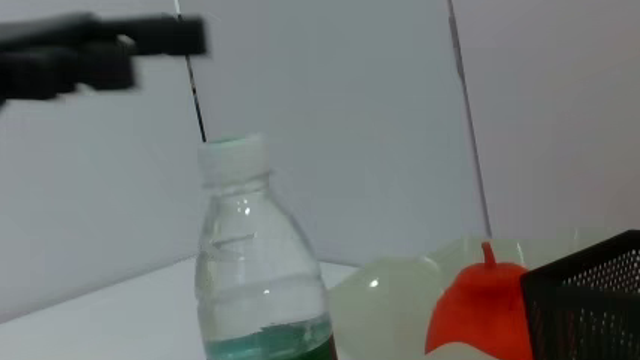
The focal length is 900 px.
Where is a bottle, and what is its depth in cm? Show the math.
Pixel: (260, 292)
Edges: (201, 325), (326, 302)
Span in pixels = √((326 - 201)² + (325 - 302)²) = 127 px
Real span ≈ 5.7 cm
Distance from the camera = focal length × real span / span in pixels = 900 × 5.7 / 127 = 40.4 cm
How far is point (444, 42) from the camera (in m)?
0.693
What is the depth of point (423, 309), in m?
0.597
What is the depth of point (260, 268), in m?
0.394
